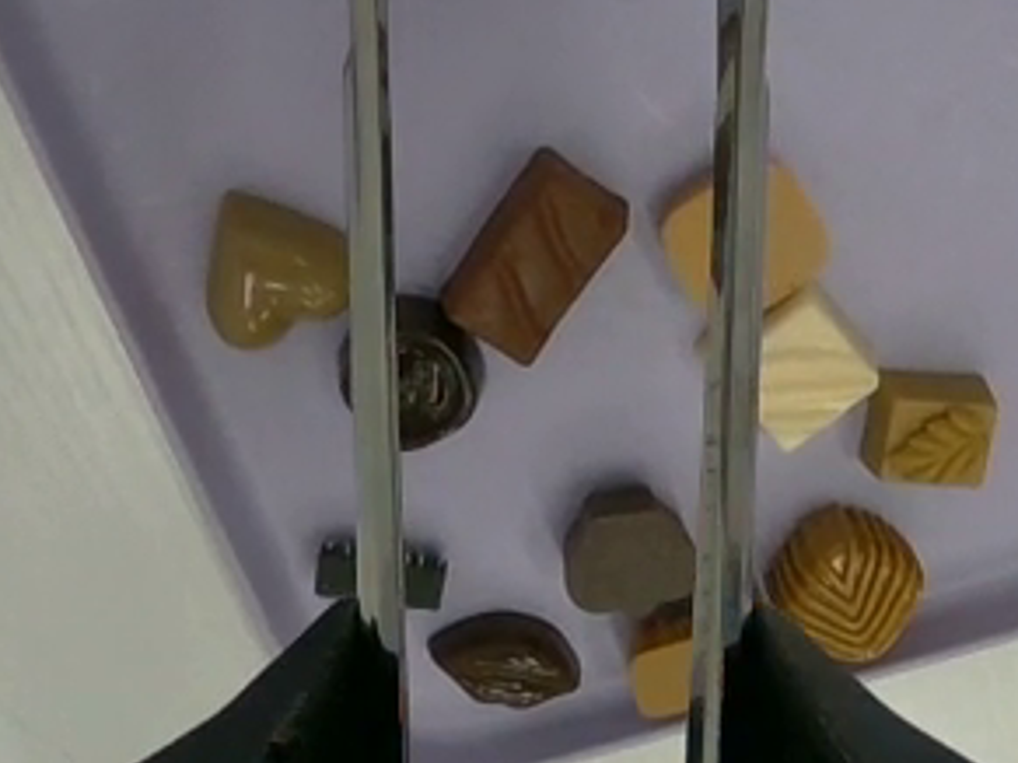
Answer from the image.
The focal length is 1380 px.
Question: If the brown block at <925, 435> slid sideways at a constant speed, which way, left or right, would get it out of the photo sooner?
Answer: right

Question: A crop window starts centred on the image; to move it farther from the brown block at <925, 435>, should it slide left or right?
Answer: left

